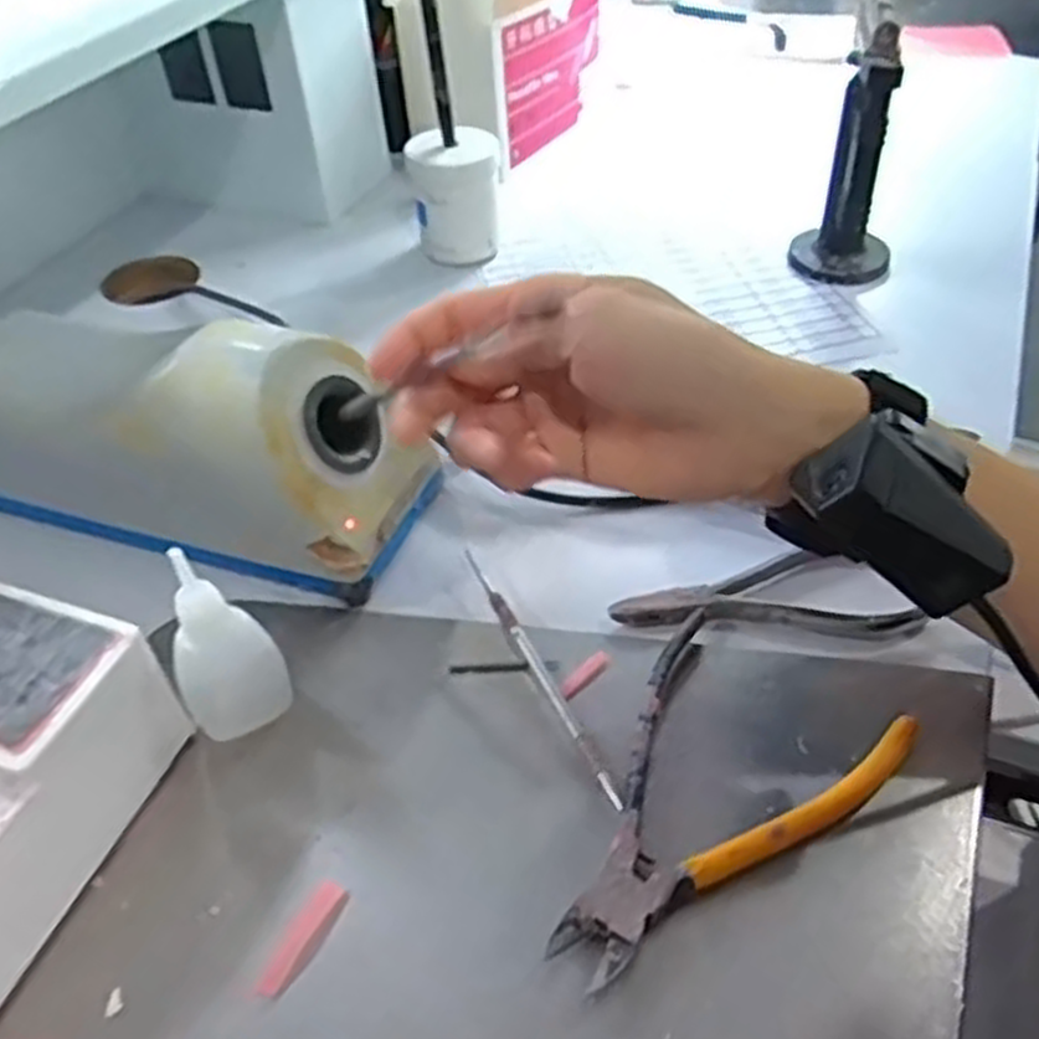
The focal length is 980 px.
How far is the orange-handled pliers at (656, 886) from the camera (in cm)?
33.3
